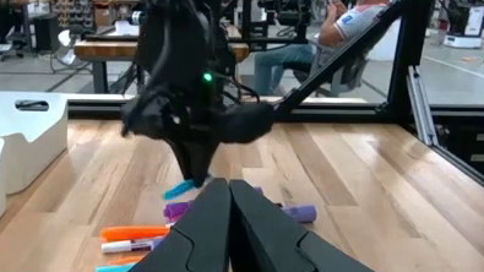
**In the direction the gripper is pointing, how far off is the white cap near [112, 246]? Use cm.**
23.2 cm

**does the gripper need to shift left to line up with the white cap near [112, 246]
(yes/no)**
Yes

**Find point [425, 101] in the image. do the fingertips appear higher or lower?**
Lower

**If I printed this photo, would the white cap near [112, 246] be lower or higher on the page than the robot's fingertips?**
Lower

